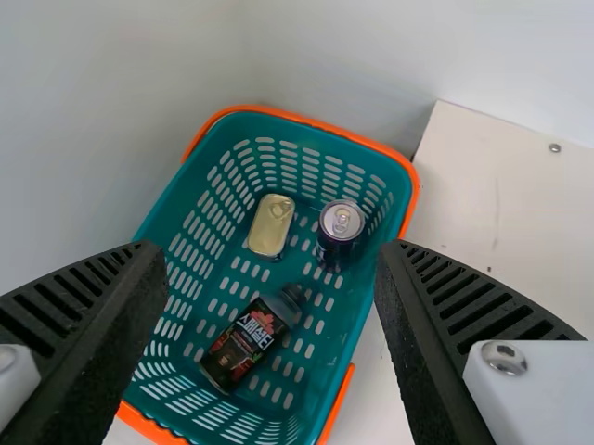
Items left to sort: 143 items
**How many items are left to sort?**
There are 143 items left to sort.

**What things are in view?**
In view are a teal and orange basket holding a flat gold tin, a dark can and a dark bottle, with a white panel beside it and black gripper fingers at the edges.

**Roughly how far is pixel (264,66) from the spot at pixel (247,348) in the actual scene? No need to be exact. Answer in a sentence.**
Taking depth into account, pixel (264,66) and the spot at pixel (247,348) are 45 cm apart.

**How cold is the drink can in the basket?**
I can't tell how cold the can is from a photo.

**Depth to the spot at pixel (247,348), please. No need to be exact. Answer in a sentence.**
By my estimate, the spot at pixel (247,348) is 47 cm from the camera.

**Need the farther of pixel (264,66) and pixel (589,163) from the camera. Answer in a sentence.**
Of the pair pixel (264,66) and pixel (589,163), the one farther out is pixel (264,66).

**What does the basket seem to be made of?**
The basket seems to be made of plastic.

